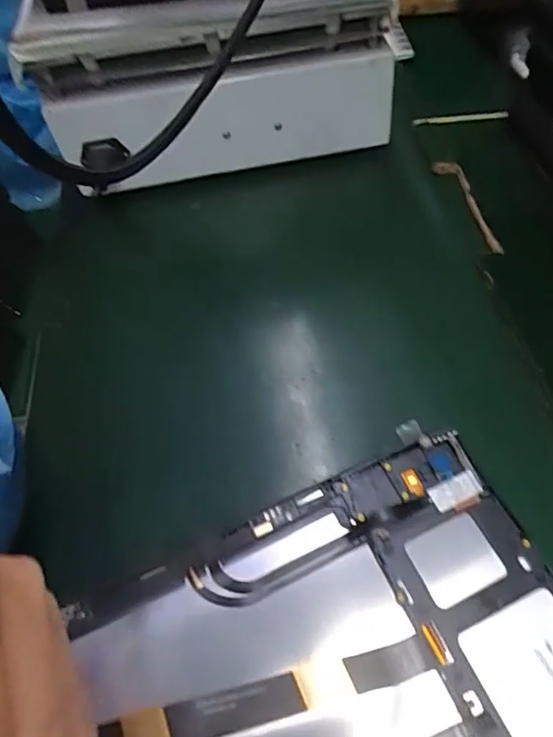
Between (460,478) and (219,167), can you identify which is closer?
(460,478)

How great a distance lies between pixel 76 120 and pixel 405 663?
0.479 m

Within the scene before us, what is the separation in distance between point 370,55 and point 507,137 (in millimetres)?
152

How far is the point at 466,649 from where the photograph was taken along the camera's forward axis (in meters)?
0.191

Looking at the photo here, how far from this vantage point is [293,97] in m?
0.471

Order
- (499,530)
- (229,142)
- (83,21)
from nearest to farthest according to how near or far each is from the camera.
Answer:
(499,530) → (83,21) → (229,142)

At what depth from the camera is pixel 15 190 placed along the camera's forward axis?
95.5 cm

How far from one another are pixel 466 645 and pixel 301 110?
0.447 m

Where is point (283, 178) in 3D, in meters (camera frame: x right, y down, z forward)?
(0.007, -0.187, 0.521)

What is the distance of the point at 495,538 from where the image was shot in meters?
0.211

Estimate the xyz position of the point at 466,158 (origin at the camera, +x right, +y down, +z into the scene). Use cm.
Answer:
(19.0, -20.9, 51.5)

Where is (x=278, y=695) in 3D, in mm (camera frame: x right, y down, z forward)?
(1, 117, 191)

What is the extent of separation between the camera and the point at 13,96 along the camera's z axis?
857 millimetres

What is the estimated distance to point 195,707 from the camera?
0.622 ft

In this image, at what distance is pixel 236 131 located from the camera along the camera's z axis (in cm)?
48.9

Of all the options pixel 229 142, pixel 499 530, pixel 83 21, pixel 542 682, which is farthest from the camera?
pixel 229 142

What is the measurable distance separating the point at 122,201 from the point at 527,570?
1.563ft

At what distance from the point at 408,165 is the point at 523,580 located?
434mm

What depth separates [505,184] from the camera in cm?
48.4

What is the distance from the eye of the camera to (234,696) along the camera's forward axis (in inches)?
7.52

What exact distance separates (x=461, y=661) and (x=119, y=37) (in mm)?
475

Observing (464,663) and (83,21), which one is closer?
(464,663)

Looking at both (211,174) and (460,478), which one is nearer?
(460,478)
